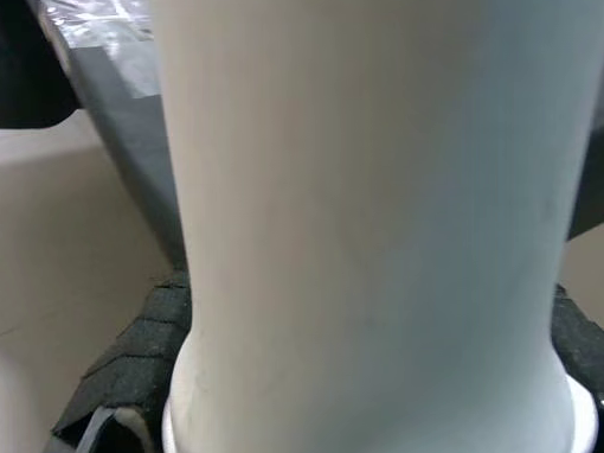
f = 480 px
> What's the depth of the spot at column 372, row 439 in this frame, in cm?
About 6.1 cm.
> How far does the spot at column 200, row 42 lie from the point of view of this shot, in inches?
About 2.2 in.
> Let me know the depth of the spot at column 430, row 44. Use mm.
About 50 mm.
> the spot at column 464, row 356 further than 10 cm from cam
No.
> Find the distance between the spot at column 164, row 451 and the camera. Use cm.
About 6.3 cm.
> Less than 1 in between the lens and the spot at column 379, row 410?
No.
